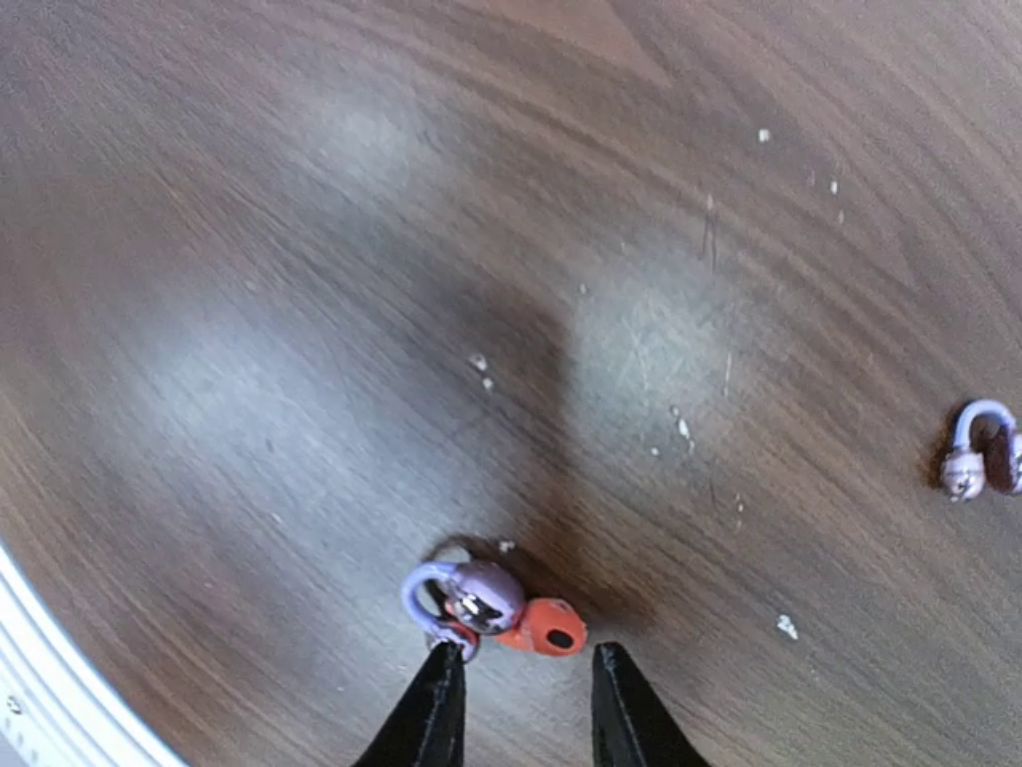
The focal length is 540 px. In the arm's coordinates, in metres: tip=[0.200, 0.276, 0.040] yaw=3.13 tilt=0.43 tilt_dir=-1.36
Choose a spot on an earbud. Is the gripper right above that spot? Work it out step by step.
Earbud: pixel (963, 470)
Going straight down, the gripper lands at: (538, 618)
Gap right in the picture ≈ 0.109 m
Gap up in the picture ≈ 0.030 m
Picture right, in the arm's axes = (cos(yaw), sin(yaw)) = (cos(3.13), sin(3.13)) = (-1.000, 0.012)
Picture up, in the arm's axes = (-sin(yaw), cos(yaw)) = (-0.012, -1.000)
Move = gap right × picture right + gap up × picture up = 0.109 × (-1.000, 0.012) + 0.030 × (-0.012, -1.000) = (-0.109, -0.029) m
Target = tip + move = (0.200, 0.276) + (-0.109, -0.029) = (0.091, 0.247) m
Length of the move = √((-0.109)² + (-0.029)²) = 0.113 m
Lined up (within 0.02 m)? 0.113 ≥ 0.02, so no
